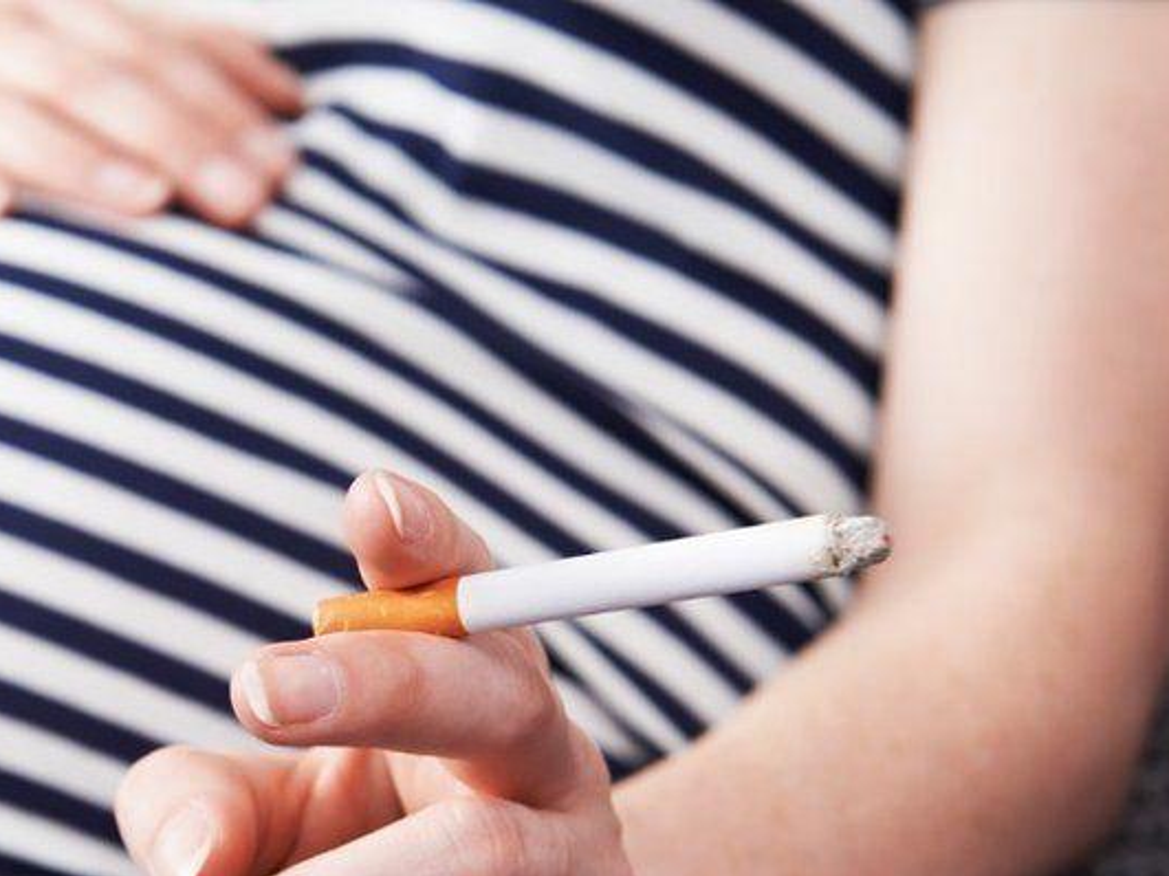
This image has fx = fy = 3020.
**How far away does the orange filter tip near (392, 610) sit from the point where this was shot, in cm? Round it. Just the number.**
43

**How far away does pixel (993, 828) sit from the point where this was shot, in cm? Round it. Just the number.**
59

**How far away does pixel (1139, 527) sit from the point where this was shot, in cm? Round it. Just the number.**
61

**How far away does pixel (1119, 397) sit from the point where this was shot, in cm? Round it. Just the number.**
62

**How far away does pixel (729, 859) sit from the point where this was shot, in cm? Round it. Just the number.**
55

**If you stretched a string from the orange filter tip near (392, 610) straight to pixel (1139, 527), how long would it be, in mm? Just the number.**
245

